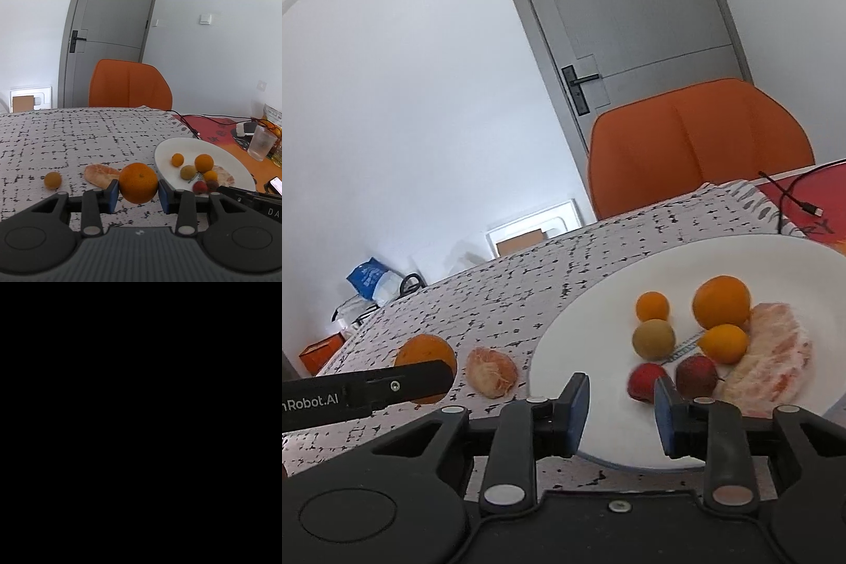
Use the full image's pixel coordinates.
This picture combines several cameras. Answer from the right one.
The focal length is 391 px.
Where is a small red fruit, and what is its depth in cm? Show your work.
Position in the image: (644, 381)
Opposite edges: (636, 400), (653, 362)
Apparent size = sqrt((653 - 636)^2 + (400 - 362)^2) = 42 px
Actual size: about 2.3 cm
Depth = focal length * actual size / apparent size = 391 * 2.3 / 42 = 21.4 cm
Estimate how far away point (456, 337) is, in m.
0.383
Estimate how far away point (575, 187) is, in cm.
174.1
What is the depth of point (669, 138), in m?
0.779
